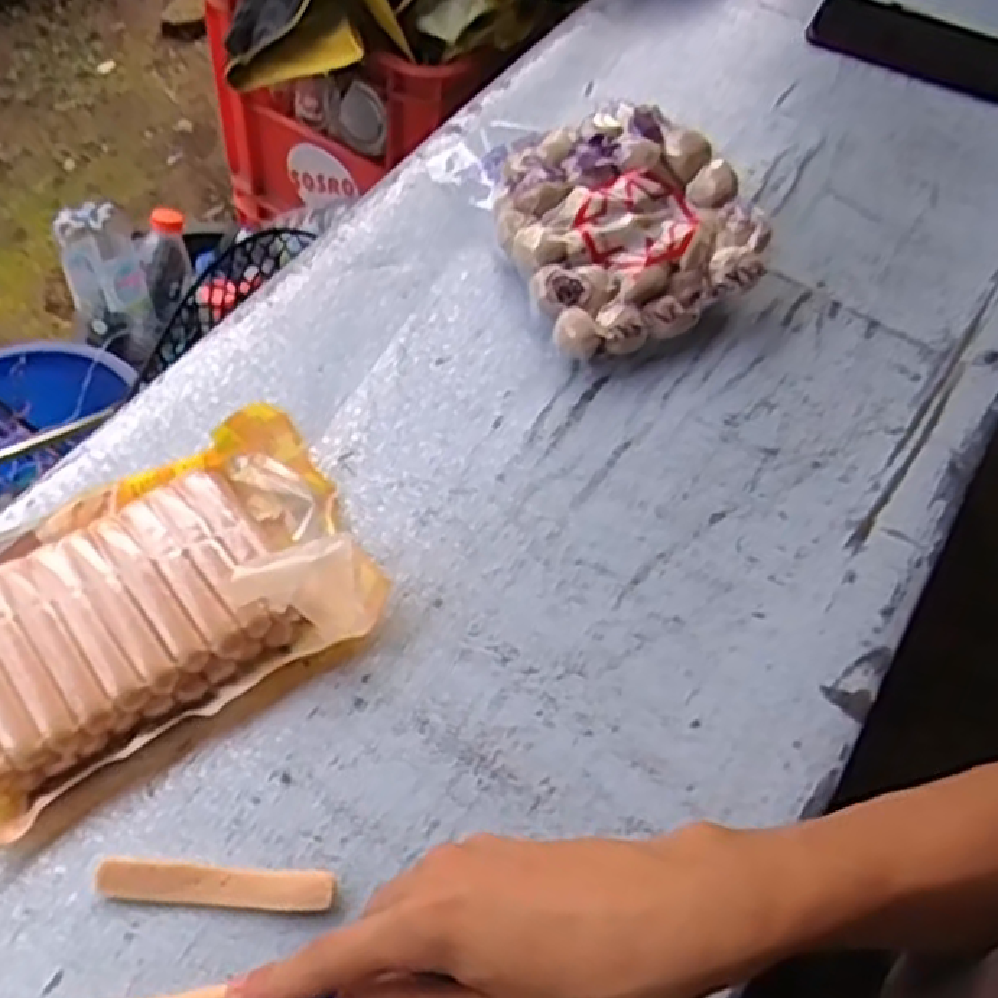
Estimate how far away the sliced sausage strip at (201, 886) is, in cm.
40.9
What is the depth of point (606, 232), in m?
0.59
